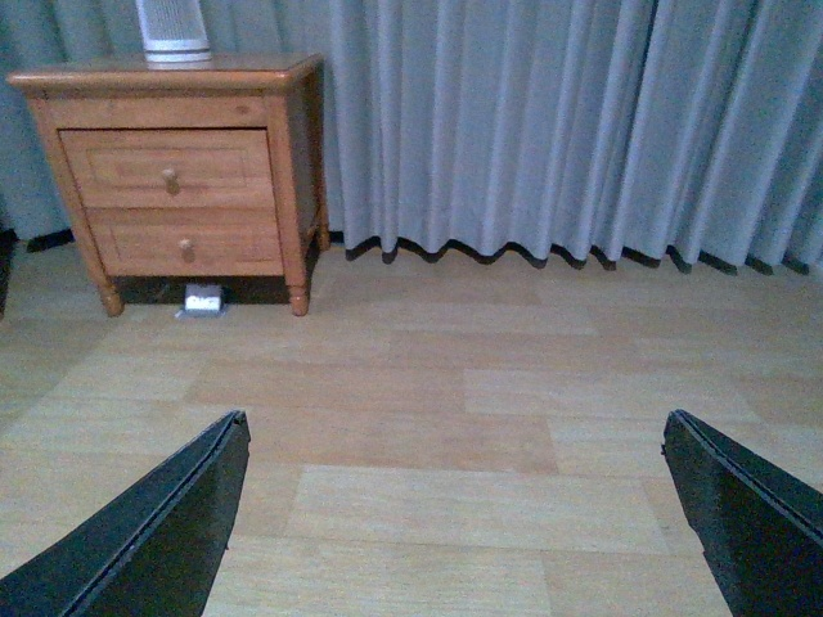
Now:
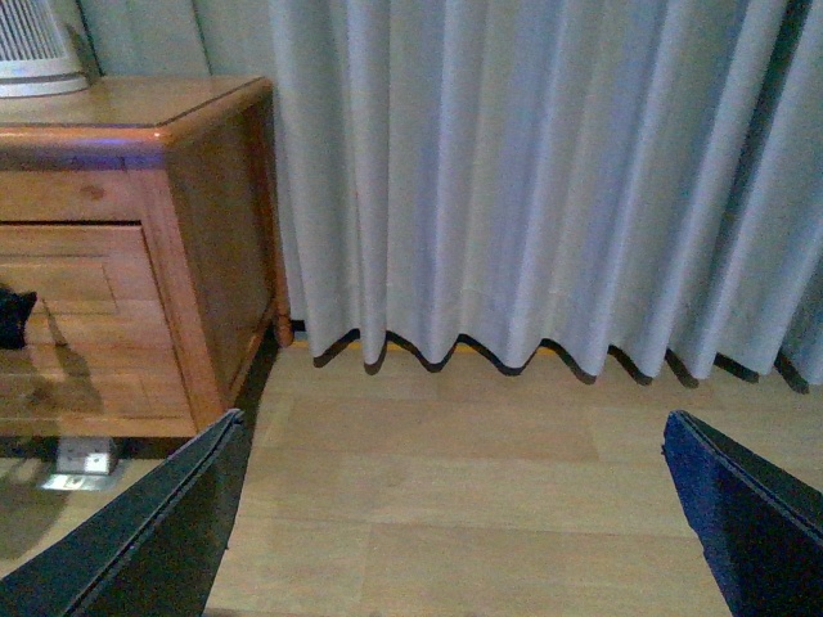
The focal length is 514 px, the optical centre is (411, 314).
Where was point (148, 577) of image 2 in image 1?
on the gripper
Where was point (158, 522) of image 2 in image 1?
on the gripper
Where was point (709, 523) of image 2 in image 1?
on the gripper
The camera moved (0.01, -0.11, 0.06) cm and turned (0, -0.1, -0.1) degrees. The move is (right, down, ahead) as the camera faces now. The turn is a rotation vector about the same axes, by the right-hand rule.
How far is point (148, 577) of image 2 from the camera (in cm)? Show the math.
Match in image 1: it moves with the camera, so can't triangulate
Depth by eye: about 6.9 cm
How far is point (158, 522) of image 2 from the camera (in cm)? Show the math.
Match in image 1: it moves with the camera, so can't triangulate
Depth by eye: about 7.1 cm
